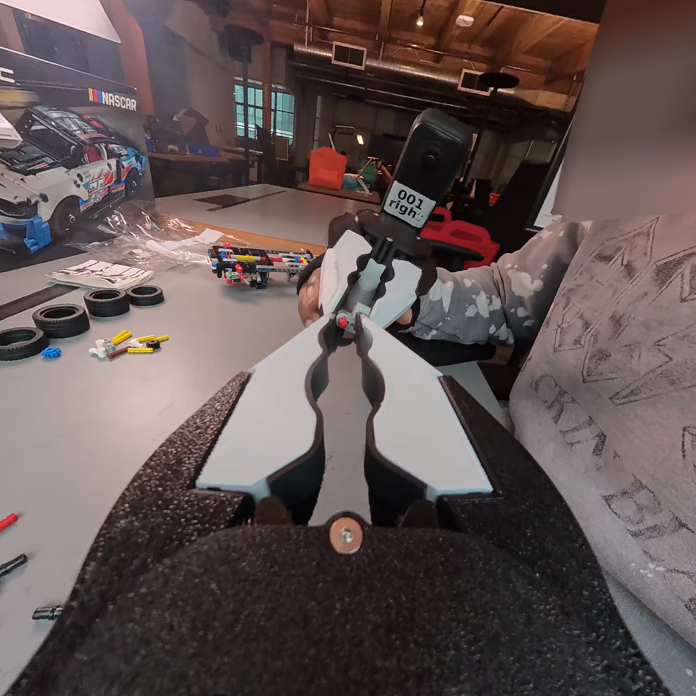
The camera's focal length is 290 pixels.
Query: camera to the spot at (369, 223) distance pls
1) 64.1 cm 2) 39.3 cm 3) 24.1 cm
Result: 3
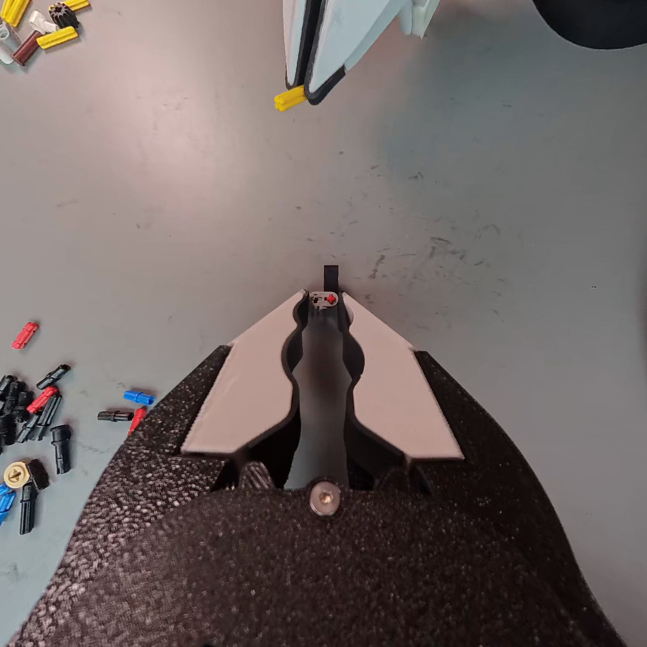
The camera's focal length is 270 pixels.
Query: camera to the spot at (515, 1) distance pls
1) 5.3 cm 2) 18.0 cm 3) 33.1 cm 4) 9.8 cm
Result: 2
